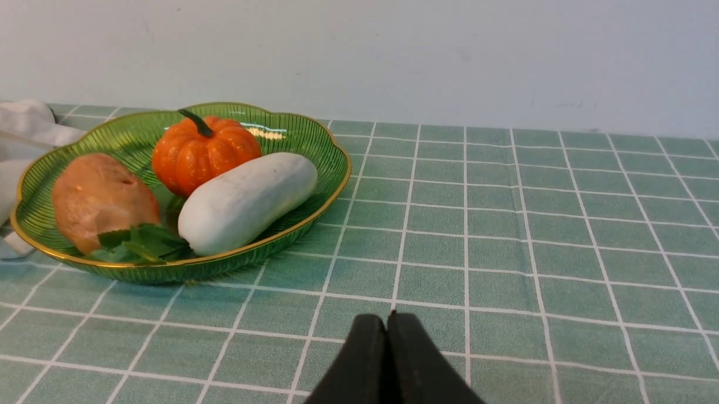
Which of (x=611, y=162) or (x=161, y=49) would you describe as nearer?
(x=611, y=162)

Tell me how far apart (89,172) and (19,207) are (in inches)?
2.42

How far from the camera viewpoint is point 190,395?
28.6 centimetres

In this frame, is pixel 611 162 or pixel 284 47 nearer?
pixel 611 162

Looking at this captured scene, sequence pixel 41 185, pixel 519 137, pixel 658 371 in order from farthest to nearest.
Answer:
pixel 519 137, pixel 41 185, pixel 658 371

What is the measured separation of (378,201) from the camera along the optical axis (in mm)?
450

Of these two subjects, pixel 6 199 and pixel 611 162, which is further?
pixel 611 162

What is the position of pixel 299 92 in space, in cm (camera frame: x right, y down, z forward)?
(-6.4, -11.7, 57.5)

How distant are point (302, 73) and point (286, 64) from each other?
1.8 cm

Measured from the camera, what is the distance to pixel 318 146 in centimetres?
46.2

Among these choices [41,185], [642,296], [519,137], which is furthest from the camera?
[519,137]

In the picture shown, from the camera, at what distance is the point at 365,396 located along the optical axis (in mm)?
80

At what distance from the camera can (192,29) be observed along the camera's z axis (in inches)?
21.67

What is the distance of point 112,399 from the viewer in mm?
287

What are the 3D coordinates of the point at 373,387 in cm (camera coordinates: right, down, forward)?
(0.2, 2.9, 8.3)

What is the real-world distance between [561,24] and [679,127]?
165 millimetres

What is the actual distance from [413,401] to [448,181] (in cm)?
40.5

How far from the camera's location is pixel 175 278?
34.3 centimetres

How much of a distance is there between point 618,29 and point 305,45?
11.63 inches

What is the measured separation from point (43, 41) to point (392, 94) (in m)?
0.379

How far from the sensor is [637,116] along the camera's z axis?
532 mm

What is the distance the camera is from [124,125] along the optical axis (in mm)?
485

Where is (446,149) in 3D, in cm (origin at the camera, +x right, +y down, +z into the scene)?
(8.6, -5.2, 52.7)
